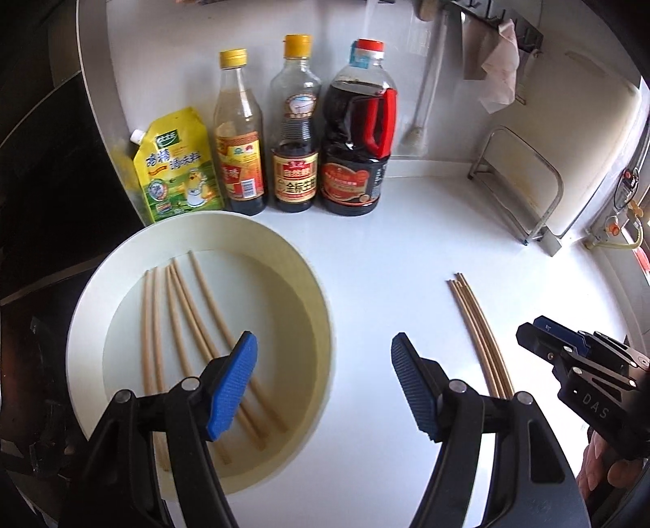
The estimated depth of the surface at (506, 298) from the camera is 31 cm.
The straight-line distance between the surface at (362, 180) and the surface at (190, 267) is 25 cm.
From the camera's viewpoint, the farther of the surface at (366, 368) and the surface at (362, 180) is the surface at (362, 180).
